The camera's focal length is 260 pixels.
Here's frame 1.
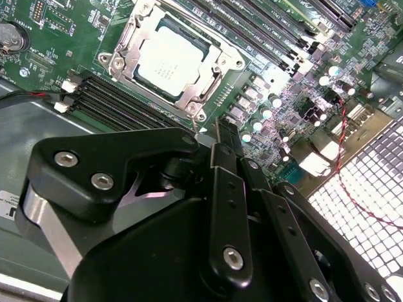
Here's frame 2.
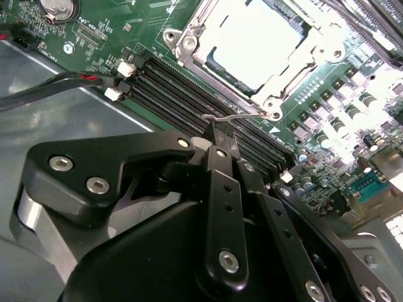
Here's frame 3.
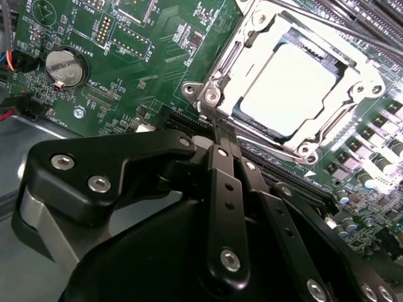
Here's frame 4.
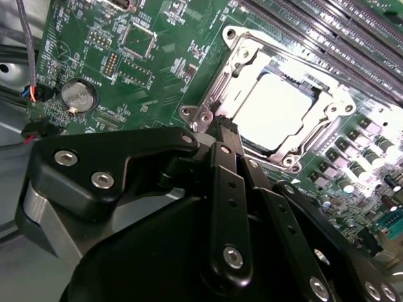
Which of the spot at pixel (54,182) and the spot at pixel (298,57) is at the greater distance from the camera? The more distant is the spot at pixel (298,57).
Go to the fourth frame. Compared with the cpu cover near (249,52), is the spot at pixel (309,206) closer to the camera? yes
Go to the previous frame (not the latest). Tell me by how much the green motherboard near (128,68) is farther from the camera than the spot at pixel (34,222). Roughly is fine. Looks like 7 centimeters.
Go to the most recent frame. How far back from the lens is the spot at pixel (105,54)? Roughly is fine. It's about 15 centimeters away.
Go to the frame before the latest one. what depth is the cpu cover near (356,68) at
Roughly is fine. It's roughly 14 centimeters from the lens.
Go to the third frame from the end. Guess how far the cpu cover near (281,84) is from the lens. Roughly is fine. The camera is 17 centimeters from the cpu cover near (281,84).
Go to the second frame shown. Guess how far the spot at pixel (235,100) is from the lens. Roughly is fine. About 19 centimeters.
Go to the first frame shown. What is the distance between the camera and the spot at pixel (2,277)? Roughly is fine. 12 centimeters or so.
